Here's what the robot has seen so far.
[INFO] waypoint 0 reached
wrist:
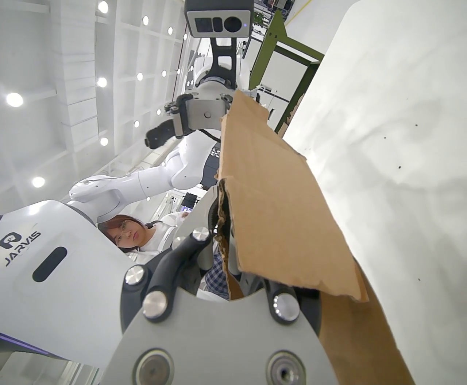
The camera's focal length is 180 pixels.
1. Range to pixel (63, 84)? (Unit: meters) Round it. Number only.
2.9
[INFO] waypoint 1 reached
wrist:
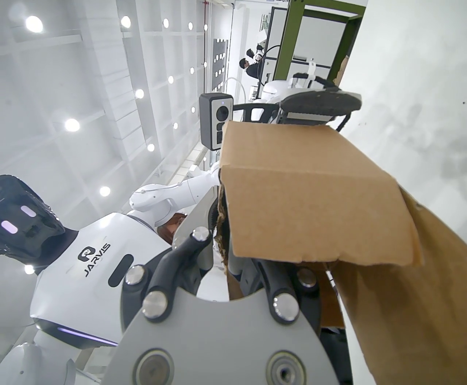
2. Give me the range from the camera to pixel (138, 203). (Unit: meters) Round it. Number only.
0.5
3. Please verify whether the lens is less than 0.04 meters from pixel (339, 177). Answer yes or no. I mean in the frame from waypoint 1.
No
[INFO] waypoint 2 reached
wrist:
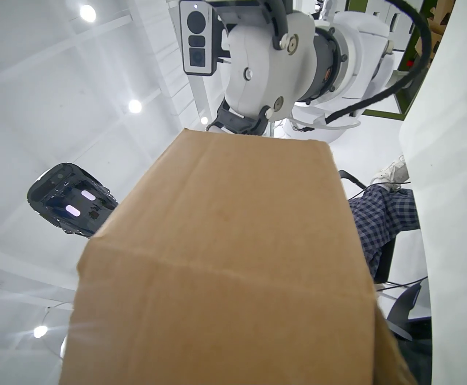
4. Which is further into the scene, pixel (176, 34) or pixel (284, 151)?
pixel (176, 34)
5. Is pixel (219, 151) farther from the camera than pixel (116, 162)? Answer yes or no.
No
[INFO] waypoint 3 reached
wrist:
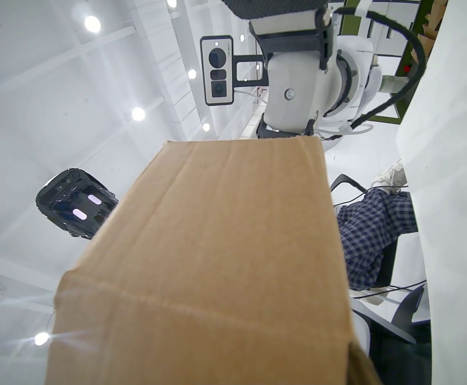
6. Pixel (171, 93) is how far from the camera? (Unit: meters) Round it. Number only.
3.8
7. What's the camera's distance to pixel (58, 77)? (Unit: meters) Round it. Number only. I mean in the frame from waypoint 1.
2.7
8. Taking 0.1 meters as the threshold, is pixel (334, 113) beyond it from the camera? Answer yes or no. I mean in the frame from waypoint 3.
Yes
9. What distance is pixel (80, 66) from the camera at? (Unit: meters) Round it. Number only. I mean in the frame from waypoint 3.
2.8
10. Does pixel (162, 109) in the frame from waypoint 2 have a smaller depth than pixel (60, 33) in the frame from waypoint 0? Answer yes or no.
No
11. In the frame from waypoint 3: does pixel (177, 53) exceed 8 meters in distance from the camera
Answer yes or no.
No
